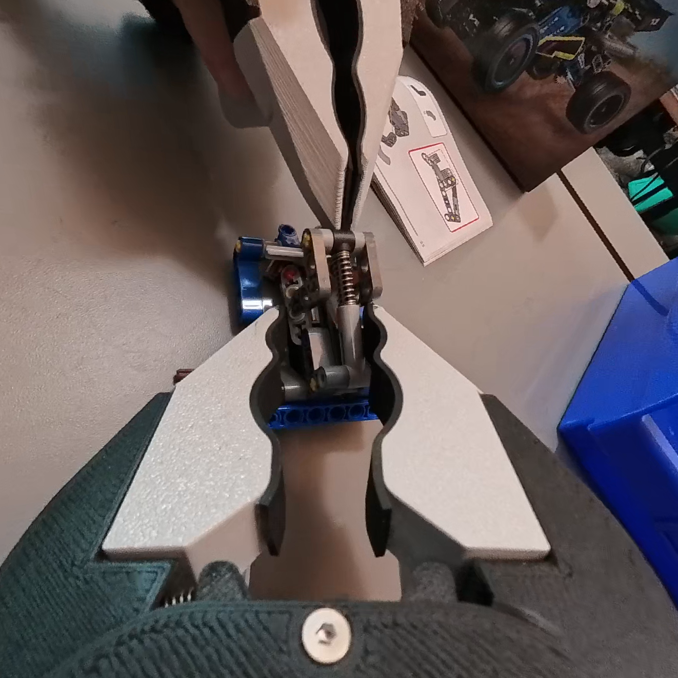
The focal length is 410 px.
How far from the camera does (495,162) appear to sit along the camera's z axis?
36.0 cm

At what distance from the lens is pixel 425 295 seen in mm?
234

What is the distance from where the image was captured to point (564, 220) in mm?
397

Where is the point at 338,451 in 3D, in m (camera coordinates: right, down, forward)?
(0.000, 0.045, 0.163)

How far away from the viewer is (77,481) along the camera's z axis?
0.232ft

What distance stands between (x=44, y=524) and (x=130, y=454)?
1.7cm

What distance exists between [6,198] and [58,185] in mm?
17

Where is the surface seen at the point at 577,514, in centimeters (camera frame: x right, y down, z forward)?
(3.9, 2.9, 6.9)

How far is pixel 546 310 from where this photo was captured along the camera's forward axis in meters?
0.309

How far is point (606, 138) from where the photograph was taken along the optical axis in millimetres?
1600

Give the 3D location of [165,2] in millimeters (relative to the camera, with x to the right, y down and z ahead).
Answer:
(-80, -154, 192)

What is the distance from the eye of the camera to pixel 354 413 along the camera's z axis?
0.504 ft

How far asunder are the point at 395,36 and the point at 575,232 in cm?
32.9

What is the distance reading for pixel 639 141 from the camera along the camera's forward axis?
146.9cm

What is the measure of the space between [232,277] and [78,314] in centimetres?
5.7

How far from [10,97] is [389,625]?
0.195 m

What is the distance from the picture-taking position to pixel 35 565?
0.058 metres
